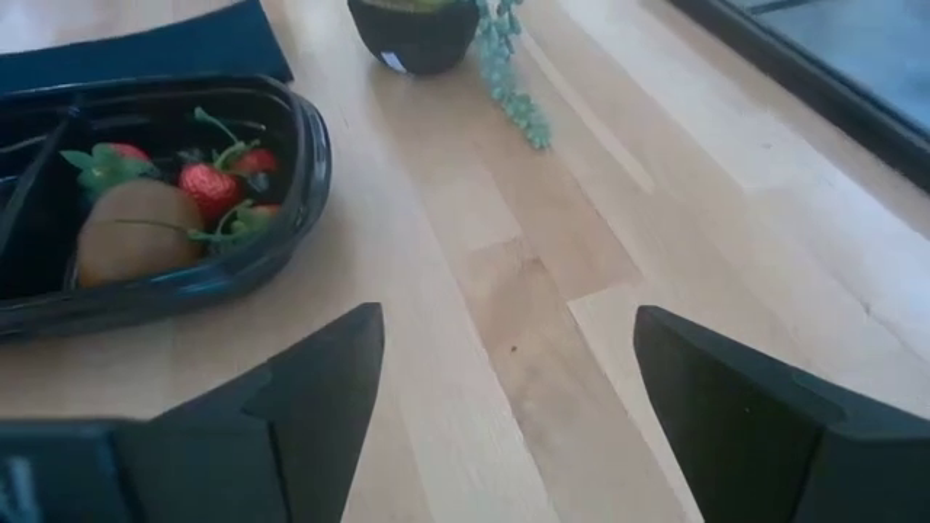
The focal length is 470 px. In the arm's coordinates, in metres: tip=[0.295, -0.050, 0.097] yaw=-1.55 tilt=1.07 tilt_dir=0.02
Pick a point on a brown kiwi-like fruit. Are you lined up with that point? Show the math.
Brown kiwi-like fruit: pixel (138, 231)
Where the gripper would land if it went straight down: (492, 479)
Offset right in the image ≈ -0.157 m
Offset up in the image ≈ 0.091 m
Image right, in the arm's axes = (cos(yaw), sin(yaw)) = (cos(-1.55), sin(-1.55)) = (0.021, -1.000)
Image up, in the arm's axes = (-sin(yaw), cos(yaw)) = (1.000, 0.021)
Move = offset right × image right + offset up × image up = -0.157 × (0.021, -1.000) + 0.091 × (1.000, 0.021) = (0.088, 0.159) m
New position = tip + move = (0.295, -0.050) + (0.088, 0.159) = (0.383, 0.109) m
Distance to move = √(0.088² + 0.159²) = 0.182 m
Lined up (within 0.02 m)? 0.182 ≥ 0.02, so no
